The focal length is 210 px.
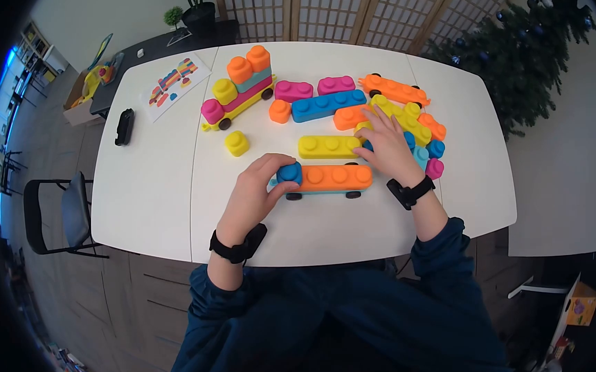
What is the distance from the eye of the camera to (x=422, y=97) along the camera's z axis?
1.512ft

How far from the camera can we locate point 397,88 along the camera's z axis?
1.521 feet

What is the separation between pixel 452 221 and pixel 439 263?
0.270 feet

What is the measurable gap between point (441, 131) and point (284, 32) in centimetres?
105.5

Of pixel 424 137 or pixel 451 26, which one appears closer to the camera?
pixel 424 137

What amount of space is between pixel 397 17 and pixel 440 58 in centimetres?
35.0

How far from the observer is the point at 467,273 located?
27.2 cm

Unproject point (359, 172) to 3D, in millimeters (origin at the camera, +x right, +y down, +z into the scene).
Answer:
(112, -24, 379)

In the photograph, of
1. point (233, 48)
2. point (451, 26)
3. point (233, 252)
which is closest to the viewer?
point (233, 252)

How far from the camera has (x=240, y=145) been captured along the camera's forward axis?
0.429m

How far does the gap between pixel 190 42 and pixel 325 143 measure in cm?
102.5

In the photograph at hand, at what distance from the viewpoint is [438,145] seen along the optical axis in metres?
0.429

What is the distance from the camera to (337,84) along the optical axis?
1.488 feet

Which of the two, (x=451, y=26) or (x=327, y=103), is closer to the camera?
(x=327, y=103)

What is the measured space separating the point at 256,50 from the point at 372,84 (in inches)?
11.63

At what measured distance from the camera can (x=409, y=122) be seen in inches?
17.47

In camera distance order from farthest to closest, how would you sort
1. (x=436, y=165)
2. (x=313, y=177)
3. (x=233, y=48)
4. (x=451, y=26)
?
(x=451, y=26)
(x=233, y=48)
(x=436, y=165)
(x=313, y=177)

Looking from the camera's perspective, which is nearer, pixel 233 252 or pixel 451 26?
pixel 233 252

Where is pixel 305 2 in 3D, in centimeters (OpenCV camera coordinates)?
(1.6, -94.5, 79.7)

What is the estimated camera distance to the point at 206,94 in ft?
1.586

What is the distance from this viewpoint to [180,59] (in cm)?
49.5

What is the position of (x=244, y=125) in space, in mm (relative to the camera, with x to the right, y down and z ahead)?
(-124, -136, 464)

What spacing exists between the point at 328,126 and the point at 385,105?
14.7 centimetres
